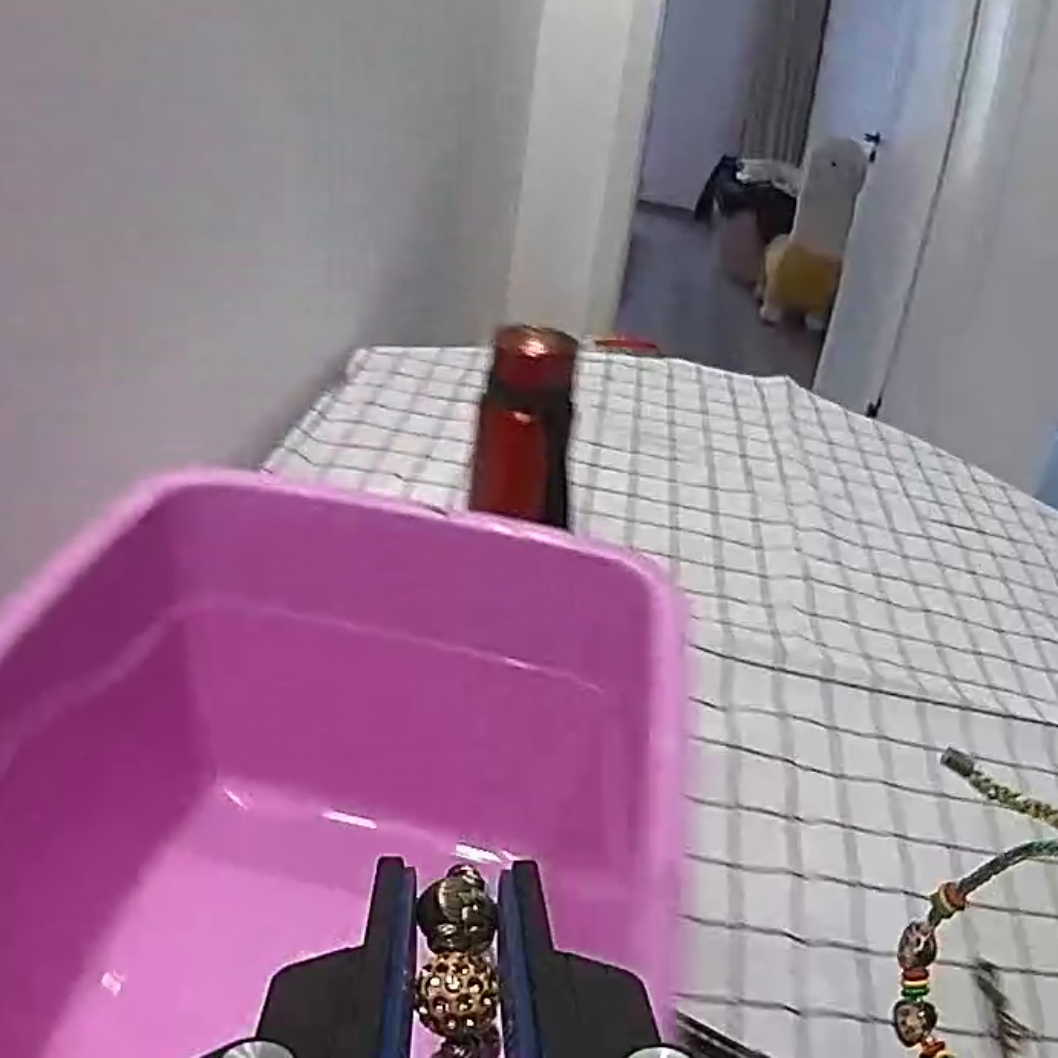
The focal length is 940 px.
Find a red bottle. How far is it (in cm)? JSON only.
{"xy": [529, 398], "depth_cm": 62.5}
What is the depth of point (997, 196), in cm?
173.1
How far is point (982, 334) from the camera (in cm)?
192.7
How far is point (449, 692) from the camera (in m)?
0.453
